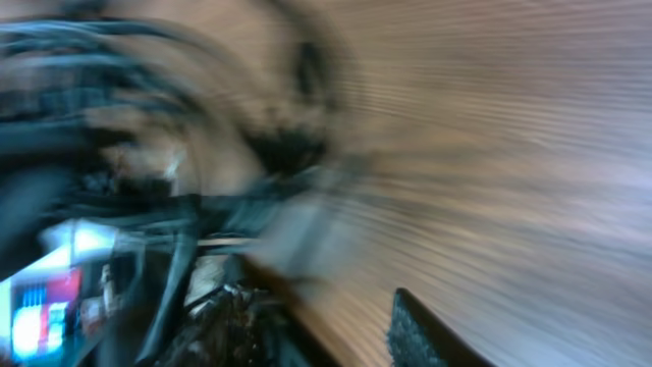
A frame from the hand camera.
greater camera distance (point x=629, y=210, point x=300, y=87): Point x=300, y=87
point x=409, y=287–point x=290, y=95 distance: 21.5 cm
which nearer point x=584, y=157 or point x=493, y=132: Point x=584, y=157
